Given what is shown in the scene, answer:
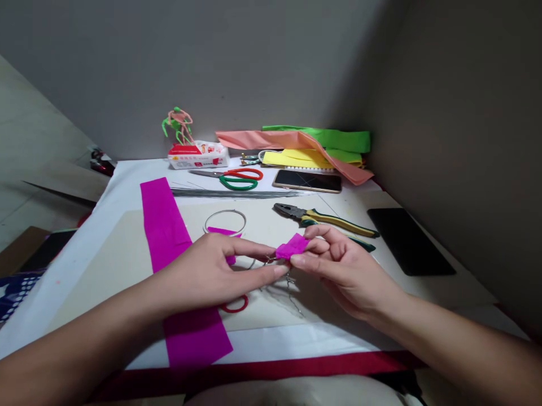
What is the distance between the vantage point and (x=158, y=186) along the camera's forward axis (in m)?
0.456

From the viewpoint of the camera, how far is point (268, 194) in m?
0.430

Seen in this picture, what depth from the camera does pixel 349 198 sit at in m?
0.410

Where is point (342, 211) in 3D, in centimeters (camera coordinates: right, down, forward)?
(14.9, 2.5, 37.4)

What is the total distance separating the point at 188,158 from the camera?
48.8 cm

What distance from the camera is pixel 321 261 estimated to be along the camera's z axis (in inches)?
6.93

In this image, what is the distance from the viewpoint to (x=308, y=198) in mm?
411

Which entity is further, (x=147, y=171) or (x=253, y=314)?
(x=147, y=171)

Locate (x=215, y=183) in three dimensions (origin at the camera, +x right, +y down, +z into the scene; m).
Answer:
(-0.149, -0.069, 0.464)

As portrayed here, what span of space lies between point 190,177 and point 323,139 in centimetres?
42.6

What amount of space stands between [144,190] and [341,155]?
1.807ft

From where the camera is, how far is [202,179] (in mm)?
480

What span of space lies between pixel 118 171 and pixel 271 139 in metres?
0.500

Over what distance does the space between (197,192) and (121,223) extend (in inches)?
6.87

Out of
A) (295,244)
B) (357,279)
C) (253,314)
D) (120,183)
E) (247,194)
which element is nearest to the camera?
(357,279)

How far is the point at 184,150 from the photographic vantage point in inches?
19.22

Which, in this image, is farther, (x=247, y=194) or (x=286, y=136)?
(x=286, y=136)

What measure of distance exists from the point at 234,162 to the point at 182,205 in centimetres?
25.4

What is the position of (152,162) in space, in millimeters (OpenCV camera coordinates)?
(-387, -175, 558)

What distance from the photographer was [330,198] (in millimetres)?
408

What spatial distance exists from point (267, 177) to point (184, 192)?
0.218 m

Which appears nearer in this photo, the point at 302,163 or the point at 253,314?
the point at 253,314

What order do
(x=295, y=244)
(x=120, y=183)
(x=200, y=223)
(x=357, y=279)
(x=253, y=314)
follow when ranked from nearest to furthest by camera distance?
(x=357, y=279), (x=295, y=244), (x=253, y=314), (x=200, y=223), (x=120, y=183)
